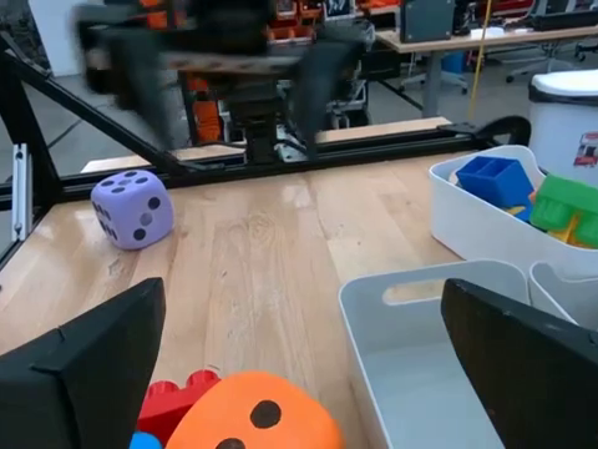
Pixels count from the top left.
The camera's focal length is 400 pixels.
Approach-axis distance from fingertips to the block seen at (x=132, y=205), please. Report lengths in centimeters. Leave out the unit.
37.4
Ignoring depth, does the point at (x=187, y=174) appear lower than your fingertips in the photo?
no
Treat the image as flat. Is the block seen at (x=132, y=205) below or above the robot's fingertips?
above
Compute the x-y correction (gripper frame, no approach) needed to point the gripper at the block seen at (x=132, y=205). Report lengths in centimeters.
left 17.8, down 9.3
